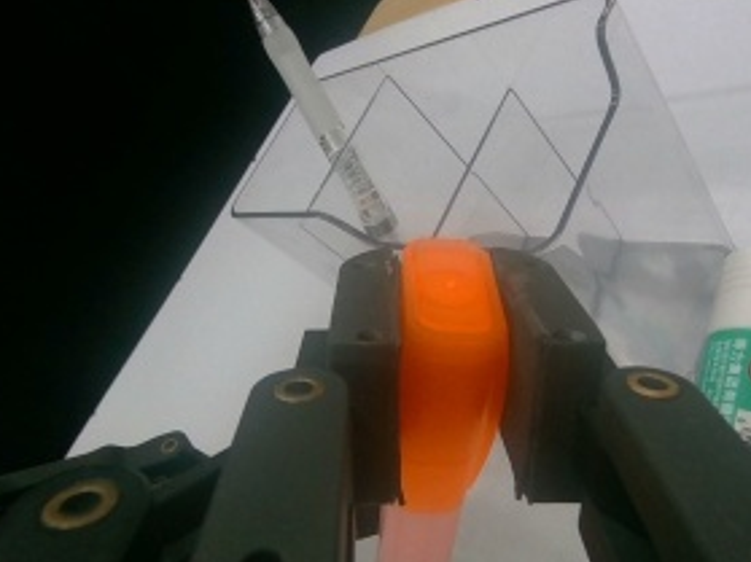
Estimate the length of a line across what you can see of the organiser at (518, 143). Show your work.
Physical size ≈ 13.2 cm
Edges: (329, 92), (711, 205)
Size in the image = sqrt((711 - 329)^2 + (205 - 92)^2) = 398 px
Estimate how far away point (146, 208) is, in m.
1.066
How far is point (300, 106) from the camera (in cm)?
21.2
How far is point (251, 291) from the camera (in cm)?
39.4
